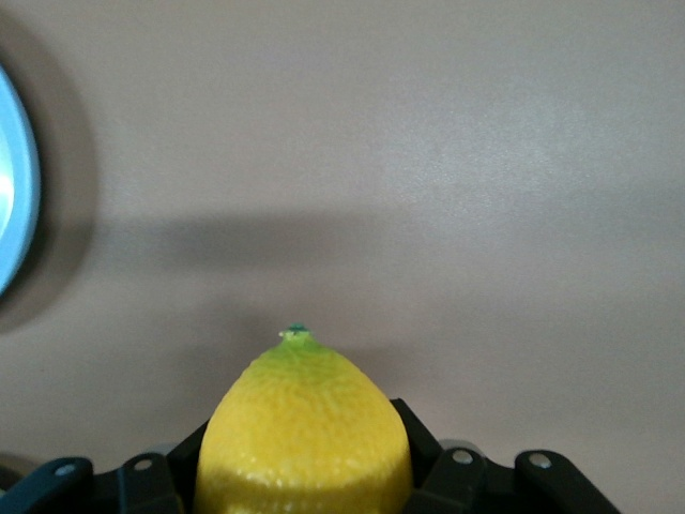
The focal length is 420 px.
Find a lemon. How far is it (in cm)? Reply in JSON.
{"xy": [305, 438], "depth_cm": 9.3}
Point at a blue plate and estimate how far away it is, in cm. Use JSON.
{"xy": [19, 174], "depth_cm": 20.9}
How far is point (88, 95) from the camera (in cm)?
22.0
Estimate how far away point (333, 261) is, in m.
0.228
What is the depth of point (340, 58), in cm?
21.3
